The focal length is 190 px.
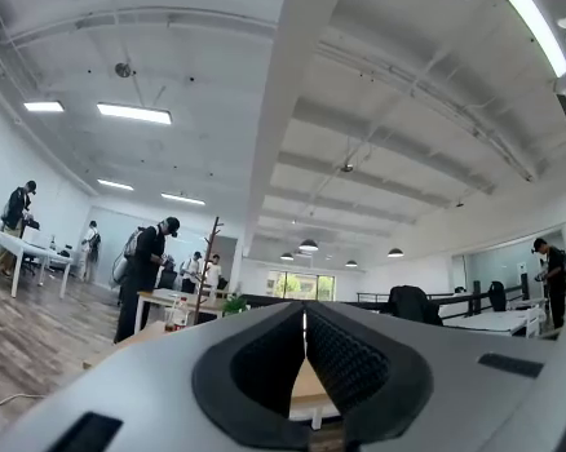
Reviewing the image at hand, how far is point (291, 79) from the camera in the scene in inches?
35.38

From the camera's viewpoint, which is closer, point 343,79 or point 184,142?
point 343,79

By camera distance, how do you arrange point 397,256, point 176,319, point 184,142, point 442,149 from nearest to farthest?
point 176,319, point 442,149, point 184,142, point 397,256

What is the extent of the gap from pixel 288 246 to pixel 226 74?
5.813 m

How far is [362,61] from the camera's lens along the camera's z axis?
1580mm

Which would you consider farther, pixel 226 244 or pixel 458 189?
pixel 226 244

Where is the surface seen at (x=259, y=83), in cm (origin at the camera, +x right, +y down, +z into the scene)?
(-39.5, -208.0, 244.6)

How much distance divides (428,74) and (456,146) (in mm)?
2044

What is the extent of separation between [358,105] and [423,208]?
481.5 cm

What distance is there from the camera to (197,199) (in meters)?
5.170

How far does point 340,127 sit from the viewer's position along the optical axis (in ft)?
9.363

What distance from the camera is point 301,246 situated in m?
5.367

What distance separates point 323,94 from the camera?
8.091 ft

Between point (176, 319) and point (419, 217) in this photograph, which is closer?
point (176, 319)

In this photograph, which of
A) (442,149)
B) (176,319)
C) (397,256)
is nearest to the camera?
(176,319)

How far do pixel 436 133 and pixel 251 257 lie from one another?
20.758ft

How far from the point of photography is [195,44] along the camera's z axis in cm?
186.6

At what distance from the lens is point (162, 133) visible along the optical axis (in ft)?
12.239

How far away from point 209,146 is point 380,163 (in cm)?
382.6

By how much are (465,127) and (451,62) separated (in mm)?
1150

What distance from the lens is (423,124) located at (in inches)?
99.68

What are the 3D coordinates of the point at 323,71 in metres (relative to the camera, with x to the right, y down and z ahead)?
(0.502, -2.050, 2.104)

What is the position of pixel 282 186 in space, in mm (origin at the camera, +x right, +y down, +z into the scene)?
(-29, -1126, 5505)
